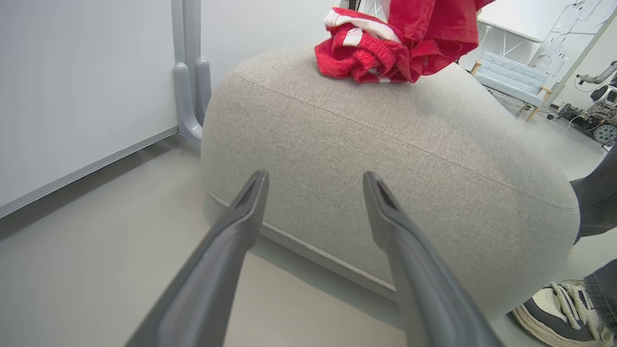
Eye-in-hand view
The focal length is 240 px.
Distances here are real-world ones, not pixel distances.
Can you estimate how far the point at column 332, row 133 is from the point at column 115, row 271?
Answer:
42 cm
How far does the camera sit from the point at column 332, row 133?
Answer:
29 cm
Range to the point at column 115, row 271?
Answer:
38 cm
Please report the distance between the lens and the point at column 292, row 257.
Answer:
48 cm
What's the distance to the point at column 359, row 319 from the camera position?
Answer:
42 cm
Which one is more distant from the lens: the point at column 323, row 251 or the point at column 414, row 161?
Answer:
The point at column 323, row 251
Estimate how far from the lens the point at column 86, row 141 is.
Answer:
42 cm
